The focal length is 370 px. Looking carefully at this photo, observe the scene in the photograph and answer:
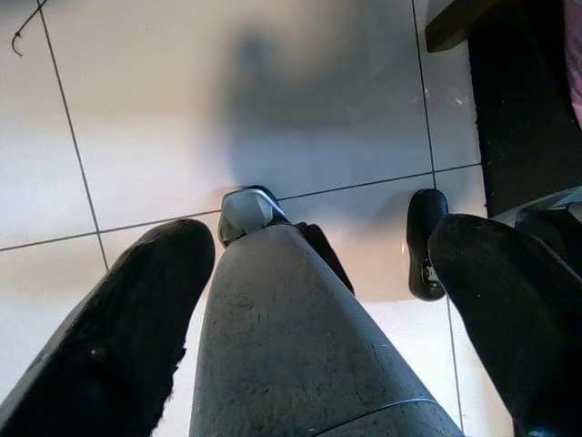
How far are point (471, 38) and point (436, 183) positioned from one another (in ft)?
0.786

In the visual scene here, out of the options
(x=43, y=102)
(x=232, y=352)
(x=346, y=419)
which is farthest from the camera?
(x=43, y=102)

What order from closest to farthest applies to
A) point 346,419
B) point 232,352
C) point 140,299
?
point 140,299, point 346,419, point 232,352

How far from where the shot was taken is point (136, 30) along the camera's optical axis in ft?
1.869

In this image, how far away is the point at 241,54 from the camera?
584 mm

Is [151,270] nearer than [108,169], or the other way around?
[151,270]

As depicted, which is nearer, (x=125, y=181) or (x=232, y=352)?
(x=232, y=352)

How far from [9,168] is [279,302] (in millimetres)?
629

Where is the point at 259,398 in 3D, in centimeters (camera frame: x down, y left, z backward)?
(5.1, 1.0, -10.4)

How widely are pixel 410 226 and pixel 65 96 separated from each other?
597 millimetres

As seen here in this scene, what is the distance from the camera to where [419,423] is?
92mm

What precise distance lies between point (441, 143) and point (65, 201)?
62.4cm

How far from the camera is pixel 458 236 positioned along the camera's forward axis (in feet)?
0.314

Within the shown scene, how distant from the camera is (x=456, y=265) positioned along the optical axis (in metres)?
0.093

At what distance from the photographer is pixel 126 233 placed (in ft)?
1.955

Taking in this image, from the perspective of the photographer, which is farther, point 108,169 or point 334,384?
point 108,169

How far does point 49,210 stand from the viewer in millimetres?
585

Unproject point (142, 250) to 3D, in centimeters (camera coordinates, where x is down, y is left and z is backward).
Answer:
(0.7, 3.2, -7.7)

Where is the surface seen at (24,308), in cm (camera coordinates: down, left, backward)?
(14.6, 43.6, -59.5)

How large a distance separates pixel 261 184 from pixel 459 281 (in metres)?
0.529

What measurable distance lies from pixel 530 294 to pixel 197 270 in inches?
2.90

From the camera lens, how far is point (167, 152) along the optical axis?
58.8cm

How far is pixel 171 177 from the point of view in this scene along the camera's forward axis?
0.592 m
